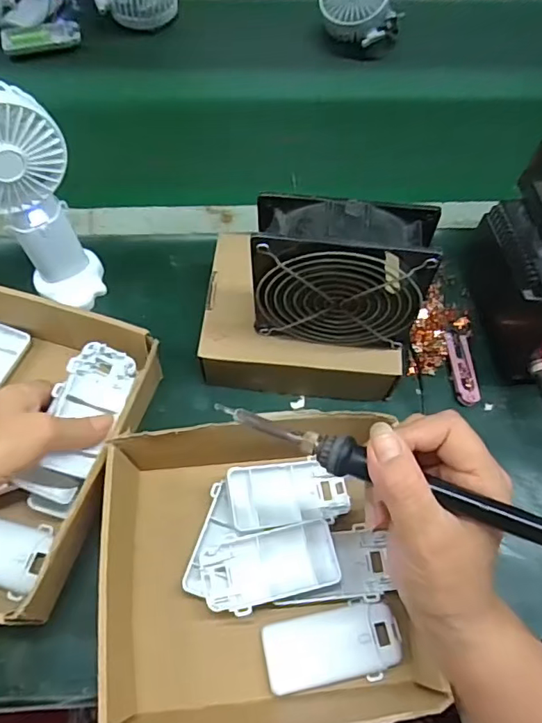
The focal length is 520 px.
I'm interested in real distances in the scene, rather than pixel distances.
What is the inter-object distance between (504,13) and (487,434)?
70.3 cm

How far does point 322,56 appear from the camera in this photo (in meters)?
0.739

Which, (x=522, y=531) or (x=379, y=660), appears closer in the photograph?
(x=522, y=531)

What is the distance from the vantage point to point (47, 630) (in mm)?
372

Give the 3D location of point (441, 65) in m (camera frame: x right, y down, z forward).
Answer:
(0.288, -0.500, 0.882)

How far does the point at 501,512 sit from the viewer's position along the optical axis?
254 millimetres

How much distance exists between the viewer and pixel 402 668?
1.183ft

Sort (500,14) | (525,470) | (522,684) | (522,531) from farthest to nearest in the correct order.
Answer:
1. (500,14)
2. (525,470)
3. (522,684)
4. (522,531)

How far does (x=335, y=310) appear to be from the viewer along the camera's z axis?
381 mm

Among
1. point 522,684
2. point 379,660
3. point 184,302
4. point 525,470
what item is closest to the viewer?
point 522,684

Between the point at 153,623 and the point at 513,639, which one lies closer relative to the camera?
the point at 513,639

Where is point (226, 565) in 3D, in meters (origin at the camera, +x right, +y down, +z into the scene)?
(-0.032, 0.147, 0.376)

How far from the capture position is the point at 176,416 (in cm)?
44.5

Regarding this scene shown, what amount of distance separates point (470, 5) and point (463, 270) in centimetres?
58.5

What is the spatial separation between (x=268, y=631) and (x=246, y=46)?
727mm

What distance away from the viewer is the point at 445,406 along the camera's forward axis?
1.498ft

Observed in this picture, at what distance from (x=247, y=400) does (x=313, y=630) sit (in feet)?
0.613

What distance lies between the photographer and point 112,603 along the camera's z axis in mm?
376

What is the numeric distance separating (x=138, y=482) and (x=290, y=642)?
16.4 cm

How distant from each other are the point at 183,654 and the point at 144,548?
77 millimetres

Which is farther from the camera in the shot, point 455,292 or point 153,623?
point 455,292

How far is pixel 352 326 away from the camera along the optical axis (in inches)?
15.56

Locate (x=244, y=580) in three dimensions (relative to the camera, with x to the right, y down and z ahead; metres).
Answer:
(-0.019, 0.156, 0.372)
